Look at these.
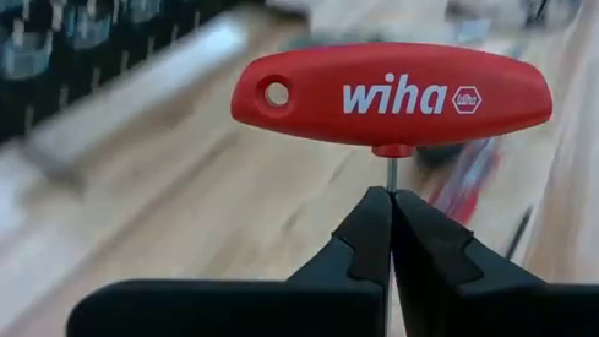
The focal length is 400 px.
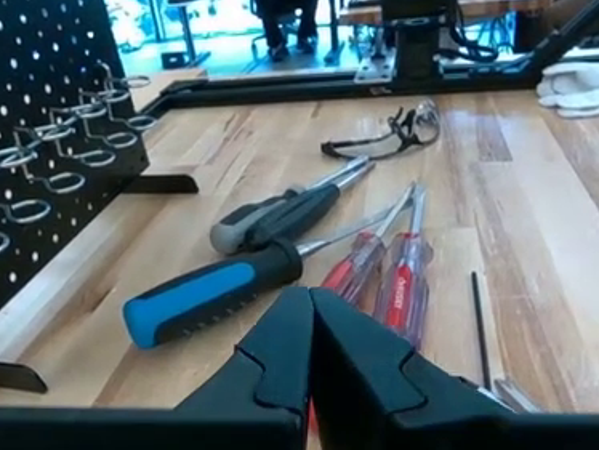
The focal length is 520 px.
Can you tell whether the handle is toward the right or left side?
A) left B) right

A

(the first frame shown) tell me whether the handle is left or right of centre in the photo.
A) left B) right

B

